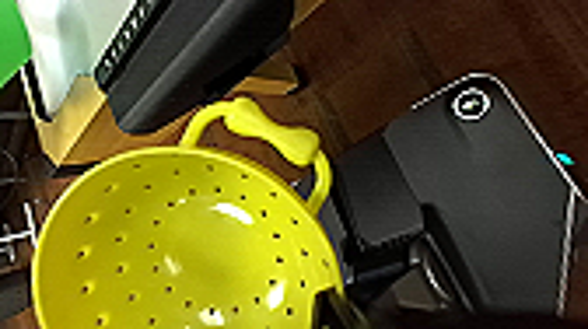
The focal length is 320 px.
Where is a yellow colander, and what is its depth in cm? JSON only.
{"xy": [183, 246], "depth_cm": 16.4}
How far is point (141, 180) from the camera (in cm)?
15.2
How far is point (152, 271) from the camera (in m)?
0.160
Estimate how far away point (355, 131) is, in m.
0.998
